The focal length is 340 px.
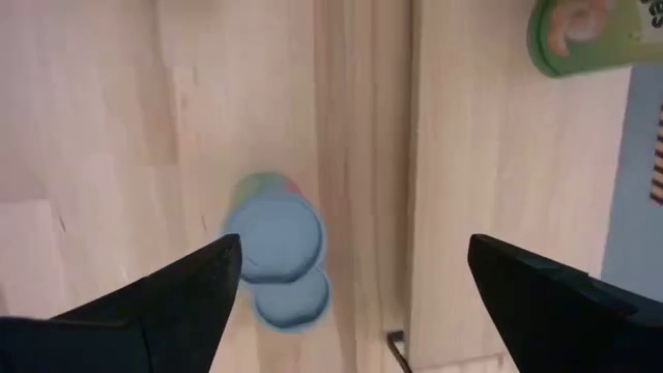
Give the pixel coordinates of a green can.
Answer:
[575, 37]

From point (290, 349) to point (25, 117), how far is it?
285 millimetres

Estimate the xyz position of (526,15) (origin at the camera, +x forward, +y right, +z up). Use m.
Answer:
(0.257, 0.152, 0.134)

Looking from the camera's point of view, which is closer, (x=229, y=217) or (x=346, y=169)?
(x=229, y=217)

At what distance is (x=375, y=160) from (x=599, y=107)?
19.7 centimetres

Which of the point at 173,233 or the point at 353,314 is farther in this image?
the point at 353,314

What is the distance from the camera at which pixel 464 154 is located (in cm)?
27.5

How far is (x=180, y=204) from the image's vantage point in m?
0.273

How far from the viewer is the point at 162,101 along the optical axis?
9.97 inches

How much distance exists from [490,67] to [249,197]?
0.673ft

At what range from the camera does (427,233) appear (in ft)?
0.959

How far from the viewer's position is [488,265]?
0.312ft

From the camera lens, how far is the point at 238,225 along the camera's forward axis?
0.207m

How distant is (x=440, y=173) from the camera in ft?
0.912

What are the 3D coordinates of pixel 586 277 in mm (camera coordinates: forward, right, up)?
(73, 57, -20)

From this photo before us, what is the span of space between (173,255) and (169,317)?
0.777 ft

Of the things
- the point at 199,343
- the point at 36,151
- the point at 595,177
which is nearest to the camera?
the point at 199,343

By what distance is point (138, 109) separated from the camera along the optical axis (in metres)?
0.251
